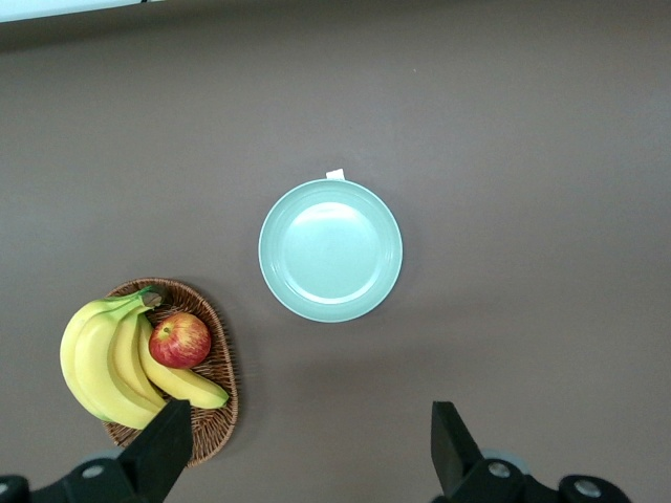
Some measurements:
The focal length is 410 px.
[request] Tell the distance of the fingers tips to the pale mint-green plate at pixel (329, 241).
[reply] 42.0 centimetres
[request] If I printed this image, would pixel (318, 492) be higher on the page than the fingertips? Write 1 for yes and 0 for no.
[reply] 0
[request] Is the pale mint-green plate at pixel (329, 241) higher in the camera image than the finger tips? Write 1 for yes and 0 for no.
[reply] 1
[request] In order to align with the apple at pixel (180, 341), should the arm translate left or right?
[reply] left
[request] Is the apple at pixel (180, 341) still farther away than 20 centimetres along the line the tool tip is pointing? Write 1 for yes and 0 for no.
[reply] 1
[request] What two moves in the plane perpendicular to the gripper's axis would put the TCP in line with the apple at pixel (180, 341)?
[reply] left 19.7 centimetres, then down 8.1 centimetres
